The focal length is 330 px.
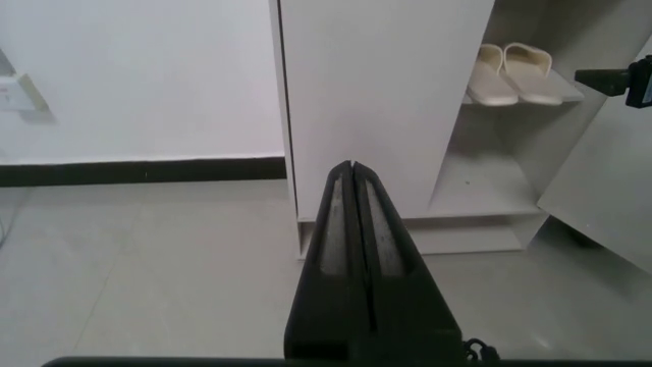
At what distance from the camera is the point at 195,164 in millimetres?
743

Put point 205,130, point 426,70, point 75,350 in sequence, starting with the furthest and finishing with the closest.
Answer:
point 205,130, point 75,350, point 426,70

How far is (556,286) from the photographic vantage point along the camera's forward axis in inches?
24.63

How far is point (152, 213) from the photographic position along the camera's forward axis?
71.8cm

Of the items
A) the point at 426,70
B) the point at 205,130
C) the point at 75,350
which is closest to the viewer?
the point at 426,70

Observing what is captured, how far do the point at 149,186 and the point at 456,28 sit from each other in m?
0.711

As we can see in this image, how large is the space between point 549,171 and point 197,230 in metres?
0.678

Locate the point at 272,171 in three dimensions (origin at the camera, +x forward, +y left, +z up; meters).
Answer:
(0.766, 0.118, 0.037)

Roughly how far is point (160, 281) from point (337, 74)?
0.506 m

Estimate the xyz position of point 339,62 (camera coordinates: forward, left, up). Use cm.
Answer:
(36.8, -1.8, 14.0)

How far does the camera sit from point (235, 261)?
645 millimetres

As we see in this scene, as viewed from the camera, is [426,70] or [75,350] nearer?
[426,70]

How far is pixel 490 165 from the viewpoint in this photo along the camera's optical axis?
64.4 cm

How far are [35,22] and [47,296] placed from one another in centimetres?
48.2

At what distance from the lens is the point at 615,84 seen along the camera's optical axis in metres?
0.292

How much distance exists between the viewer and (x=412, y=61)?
0.374 meters

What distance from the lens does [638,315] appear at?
59.0 centimetres

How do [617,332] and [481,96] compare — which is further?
[617,332]

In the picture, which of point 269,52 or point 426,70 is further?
point 269,52

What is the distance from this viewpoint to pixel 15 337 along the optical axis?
21.79 inches

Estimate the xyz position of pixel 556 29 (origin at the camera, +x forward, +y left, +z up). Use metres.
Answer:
(0.537, -0.389, 0.263)

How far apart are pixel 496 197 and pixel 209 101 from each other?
57.9 cm

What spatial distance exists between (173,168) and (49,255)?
0.292m
